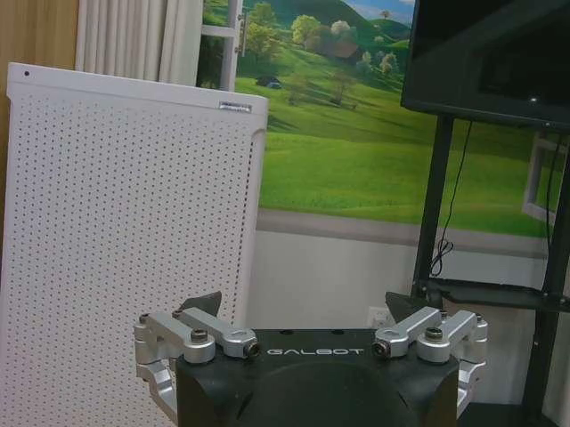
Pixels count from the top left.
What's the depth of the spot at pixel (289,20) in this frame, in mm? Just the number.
1265
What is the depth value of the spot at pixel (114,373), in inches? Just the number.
32.1
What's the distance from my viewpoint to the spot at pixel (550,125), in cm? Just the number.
109.3
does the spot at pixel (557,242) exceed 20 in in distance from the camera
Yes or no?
yes
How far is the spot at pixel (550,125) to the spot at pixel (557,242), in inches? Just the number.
18.0
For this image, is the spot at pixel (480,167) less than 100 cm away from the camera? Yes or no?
no
